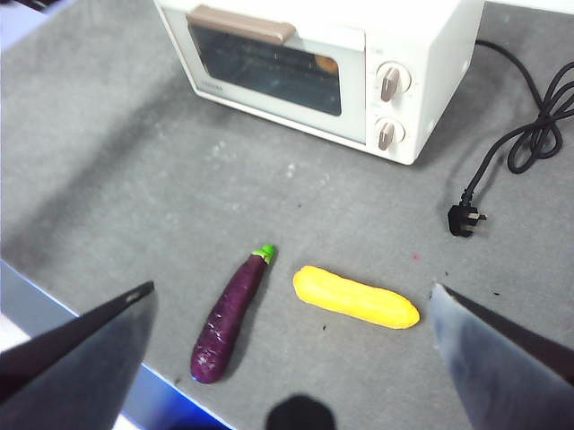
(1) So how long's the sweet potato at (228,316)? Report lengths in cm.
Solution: About 15.5 cm.
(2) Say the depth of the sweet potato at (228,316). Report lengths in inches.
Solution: About 16.5 in.
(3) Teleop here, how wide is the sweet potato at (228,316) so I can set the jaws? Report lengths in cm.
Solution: About 3.2 cm.
